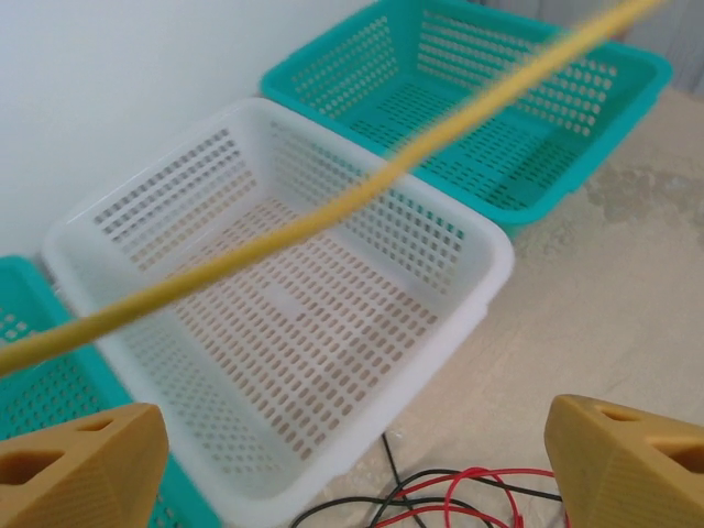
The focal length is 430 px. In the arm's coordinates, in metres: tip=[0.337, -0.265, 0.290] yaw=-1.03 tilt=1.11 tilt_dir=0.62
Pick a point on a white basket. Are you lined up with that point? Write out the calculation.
White basket: at (279, 369)
Where the gripper would land if lowered vertically: below the picture
Error right in the picture ≈ -0.102 m
Error up in the picture ≈ 0.127 m
Picture right, in the arm's axes = (cos(yaw), sin(yaw)) = (cos(-1.03), sin(-1.03)) = (0.515, -0.857)
Picture up, in the arm's axes = (-sin(yaw), cos(yaw)) = (0.857, 0.515)
Move = error right · picture right + error up · picture up = -0.102 · (0.515, -0.857) + 0.127 · (0.857, 0.515) = (0.056, 0.153) m
New position = tip + move = (0.337, -0.265) + (0.056, 0.153) = (0.393, -0.112) m
Length of the move = √(0.056² + 0.153²) = 0.163 m
Lined up (within 0.02 m)? 0.163 ≥ 0.02, so no
